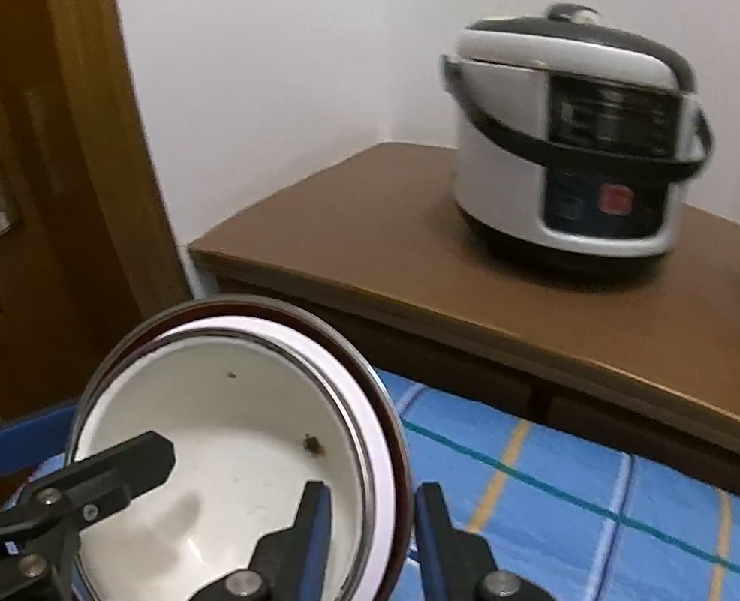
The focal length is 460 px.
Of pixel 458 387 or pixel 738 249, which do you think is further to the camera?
pixel 738 249

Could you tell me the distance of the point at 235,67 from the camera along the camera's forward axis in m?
0.436

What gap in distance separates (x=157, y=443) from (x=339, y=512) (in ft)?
0.203

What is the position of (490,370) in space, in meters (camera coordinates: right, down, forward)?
(0.089, 0.050, 0.326)

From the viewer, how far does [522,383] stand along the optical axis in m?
0.316

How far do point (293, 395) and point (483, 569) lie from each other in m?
0.090

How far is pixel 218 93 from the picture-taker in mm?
430

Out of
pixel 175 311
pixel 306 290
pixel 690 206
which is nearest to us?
pixel 175 311

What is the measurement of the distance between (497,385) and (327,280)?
0.518 ft

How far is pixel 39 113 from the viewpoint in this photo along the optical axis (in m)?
0.333

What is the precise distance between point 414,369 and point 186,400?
9.27 inches

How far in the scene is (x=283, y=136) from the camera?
529mm

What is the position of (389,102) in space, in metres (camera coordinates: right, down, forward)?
(0.030, -0.312, 0.671)

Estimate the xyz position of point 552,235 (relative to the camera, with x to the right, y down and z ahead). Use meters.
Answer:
(0.130, -0.050, 0.311)

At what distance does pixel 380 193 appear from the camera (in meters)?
0.519

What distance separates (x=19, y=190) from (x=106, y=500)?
0.515 m

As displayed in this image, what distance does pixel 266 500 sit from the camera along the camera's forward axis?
0.495 feet

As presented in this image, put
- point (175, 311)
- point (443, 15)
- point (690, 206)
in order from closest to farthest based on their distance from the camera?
point (175, 311) → point (690, 206) → point (443, 15)

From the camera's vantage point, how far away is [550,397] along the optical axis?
0.307 meters

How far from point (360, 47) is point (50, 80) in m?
0.427

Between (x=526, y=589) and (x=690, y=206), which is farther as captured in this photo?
(x=690, y=206)

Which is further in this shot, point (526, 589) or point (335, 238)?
point (335, 238)

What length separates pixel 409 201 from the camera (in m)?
0.492
